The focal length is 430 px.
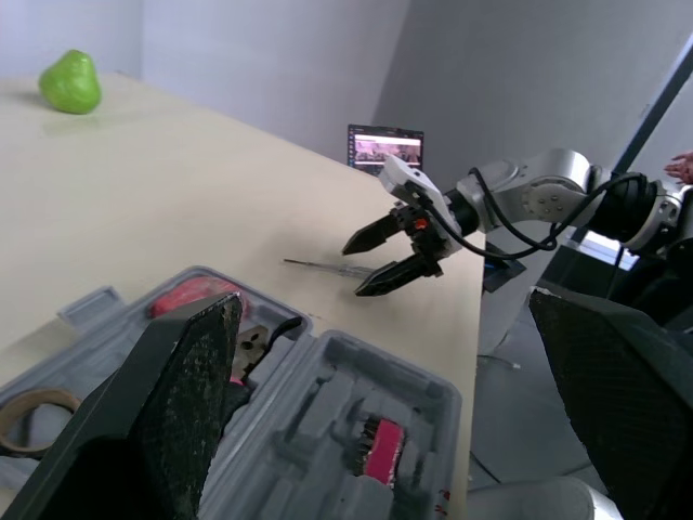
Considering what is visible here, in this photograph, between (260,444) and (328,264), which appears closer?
(260,444)

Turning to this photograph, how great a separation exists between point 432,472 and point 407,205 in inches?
8.82

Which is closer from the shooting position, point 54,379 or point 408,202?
point 54,379

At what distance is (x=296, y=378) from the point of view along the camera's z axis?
0.927 ft

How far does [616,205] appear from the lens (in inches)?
14.56

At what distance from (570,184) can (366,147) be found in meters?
0.664

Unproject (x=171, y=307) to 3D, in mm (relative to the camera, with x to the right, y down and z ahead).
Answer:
(-130, 30, 300)

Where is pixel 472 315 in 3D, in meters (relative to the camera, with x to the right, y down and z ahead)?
(0.120, 0.052, 0.434)

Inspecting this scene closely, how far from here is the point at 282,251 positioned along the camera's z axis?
0.437m

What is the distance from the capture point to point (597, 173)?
0.377 metres

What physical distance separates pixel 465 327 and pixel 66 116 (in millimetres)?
588

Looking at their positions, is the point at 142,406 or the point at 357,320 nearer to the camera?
the point at 142,406

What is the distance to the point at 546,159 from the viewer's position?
15.38 inches

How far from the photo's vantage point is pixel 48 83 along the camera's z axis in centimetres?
56.1

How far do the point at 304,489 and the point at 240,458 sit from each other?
3.8 centimetres

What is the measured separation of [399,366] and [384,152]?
786 mm

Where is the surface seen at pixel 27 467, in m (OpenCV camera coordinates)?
(-0.151, 0.093, 0.193)

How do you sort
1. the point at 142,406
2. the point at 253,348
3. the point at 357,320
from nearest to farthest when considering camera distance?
the point at 142,406 < the point at 253,348 < the point at 357,320

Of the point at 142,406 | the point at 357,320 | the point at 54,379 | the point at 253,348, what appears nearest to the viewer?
the point at 142,406

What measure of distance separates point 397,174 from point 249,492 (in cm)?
26.2

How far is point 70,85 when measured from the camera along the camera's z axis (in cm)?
56.4

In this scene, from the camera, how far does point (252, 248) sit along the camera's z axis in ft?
1.402

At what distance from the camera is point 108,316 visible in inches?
10.92
